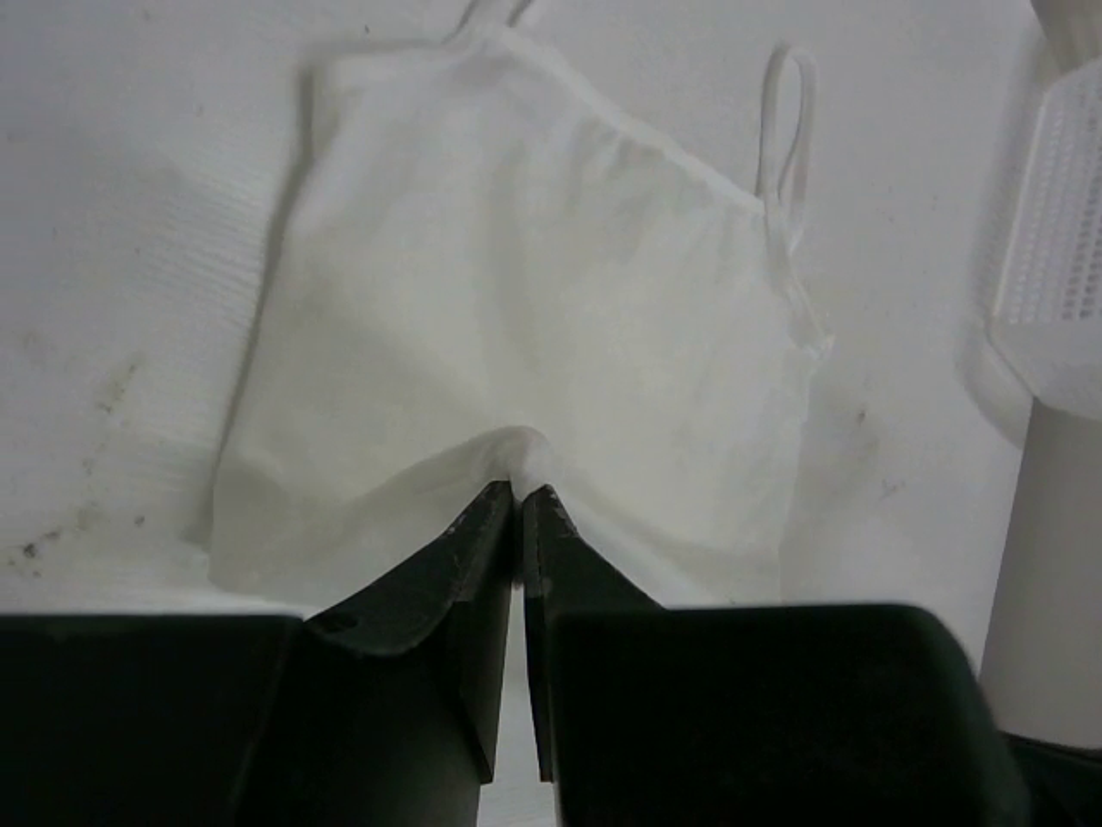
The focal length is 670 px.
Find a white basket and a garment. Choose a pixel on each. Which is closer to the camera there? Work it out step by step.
White basket: pixel (1046, 323), depth: about 56.4 cm
Garment: pixel (529, 297), depth: about 27.8 cm
Compare the depths: 27.8 < 56.4
Closer to the camera: garment
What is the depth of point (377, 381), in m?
0.241
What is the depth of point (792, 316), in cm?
40.2
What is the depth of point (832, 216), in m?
0.418
